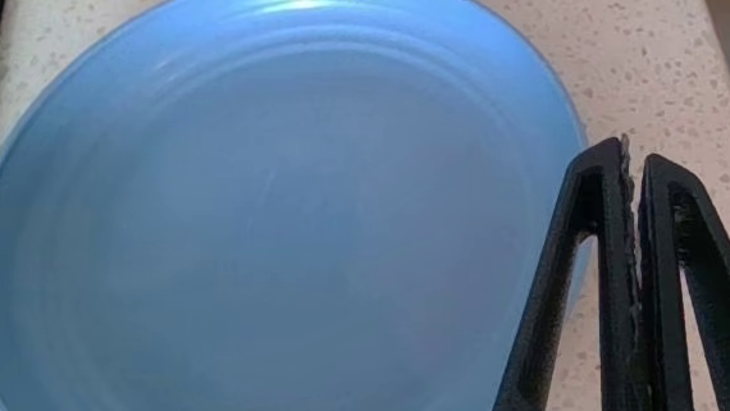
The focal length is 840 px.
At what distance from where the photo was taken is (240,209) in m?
0.32

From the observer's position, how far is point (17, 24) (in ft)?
1.27

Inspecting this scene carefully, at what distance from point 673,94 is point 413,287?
12.7 cm

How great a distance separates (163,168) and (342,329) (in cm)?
9.6

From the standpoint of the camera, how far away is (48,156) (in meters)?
0.33

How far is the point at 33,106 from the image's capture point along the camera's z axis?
327 mm

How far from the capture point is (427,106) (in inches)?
12.43

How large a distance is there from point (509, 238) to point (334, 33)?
0.365 ft

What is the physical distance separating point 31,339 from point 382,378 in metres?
0.11

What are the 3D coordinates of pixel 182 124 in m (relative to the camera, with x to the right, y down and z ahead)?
(-0.066, -0.030, 0.336)

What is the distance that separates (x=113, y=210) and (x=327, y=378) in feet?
0.34

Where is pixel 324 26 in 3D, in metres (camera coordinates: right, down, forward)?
(-0.014, -0.070, 0.336)

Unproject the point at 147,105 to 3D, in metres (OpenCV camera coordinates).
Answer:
(-0.079, -0.038, 0.339)

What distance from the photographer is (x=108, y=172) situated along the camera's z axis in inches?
13.03

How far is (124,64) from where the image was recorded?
0.34 meters

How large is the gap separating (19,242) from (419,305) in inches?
5.49

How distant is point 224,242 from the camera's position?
0.31 m

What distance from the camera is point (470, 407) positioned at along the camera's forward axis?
255mm
